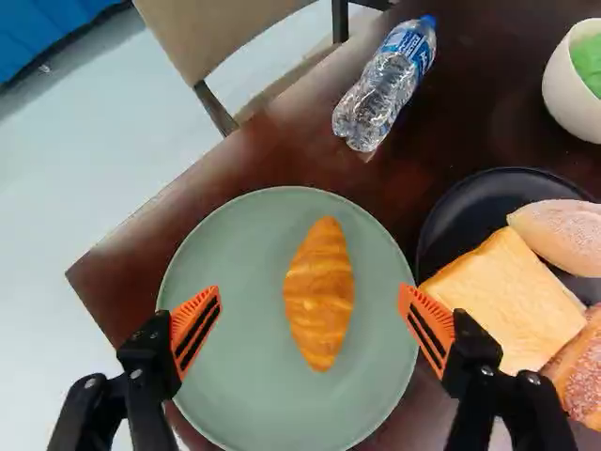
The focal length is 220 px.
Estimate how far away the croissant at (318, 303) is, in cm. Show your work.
Physical size ≈ 13.8 cm
Endpoints: (318, 221), (318, 370)
Apparent size = 370 − 221 = 149 px
Depth = focal length × physical size / apparent size = 220 × 13.8 / 149 = 20.4 cm
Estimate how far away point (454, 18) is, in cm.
33.1
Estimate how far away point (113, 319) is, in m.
0.23
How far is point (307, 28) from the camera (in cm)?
122.6
